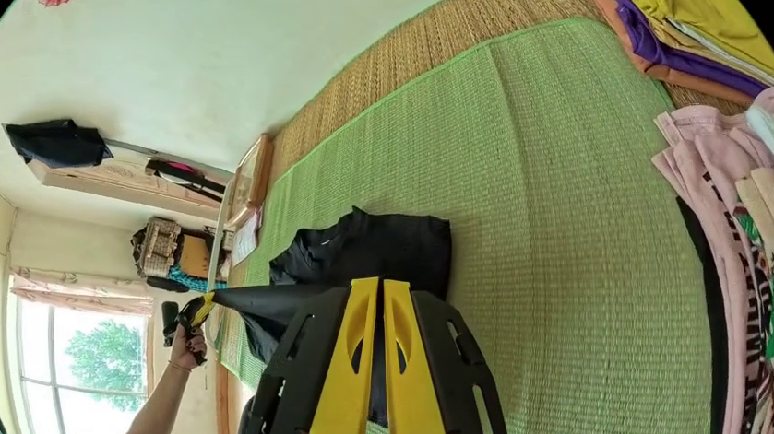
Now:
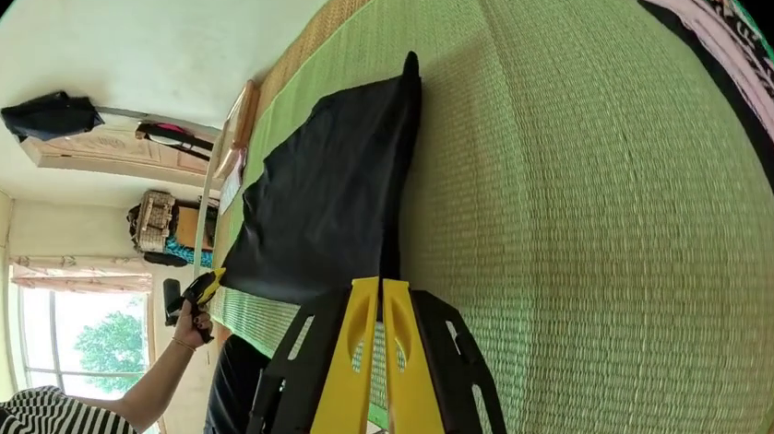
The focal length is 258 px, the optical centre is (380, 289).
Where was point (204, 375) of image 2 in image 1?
[200, 399]
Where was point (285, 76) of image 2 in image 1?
[303, 144]
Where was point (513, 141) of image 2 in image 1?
[523, 341]
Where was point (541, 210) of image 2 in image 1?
[531, 400]
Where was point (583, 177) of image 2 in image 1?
[565, 382]
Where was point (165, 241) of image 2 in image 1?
[169, 269]
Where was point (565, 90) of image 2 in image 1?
[573, 304]
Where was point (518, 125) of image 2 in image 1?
[530, 328]
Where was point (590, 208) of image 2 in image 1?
[564, 404]
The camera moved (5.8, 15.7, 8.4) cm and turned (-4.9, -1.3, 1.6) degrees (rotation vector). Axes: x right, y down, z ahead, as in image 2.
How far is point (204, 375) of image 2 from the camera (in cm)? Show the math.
Match in image 1: (200, 399)
Lens distortion: too large to triangulate
Depth by eye ≈ 277.3 cm
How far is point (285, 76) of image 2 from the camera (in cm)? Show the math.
Match in image 1: (303, 144)
Lens distortion: too large to triangulate
Depth by eye ≈ 64.5 cm
